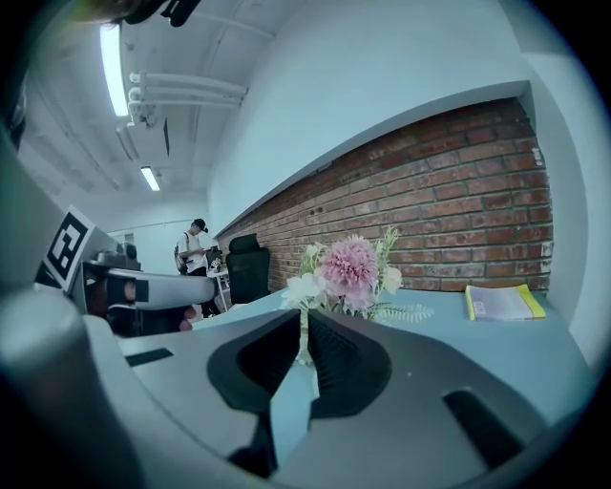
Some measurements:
Point (248,138) is how far from the camera?
[a] 1.2 m
[b] 1.7 m
[a]
Point (205,145) is how far from the camera?
[a] 0.9 m
[b] 1.4 m
[c] 2.2 m
[c]
Point (205,125) is how far from the camera?
[a] 1.8 m
[b] 9.8 m
[c] 5.5 m
[d] 3.1 m
[a]
Point (177,205) is how far from the camera?
[a] 1.0 m
[b] 0.5 m
[c] 3.3 m
[d] 1.8 m
[c]
Point (305,217) is how far from the camera?
[a] 1.0 m
[b] 1.6 m
[a]
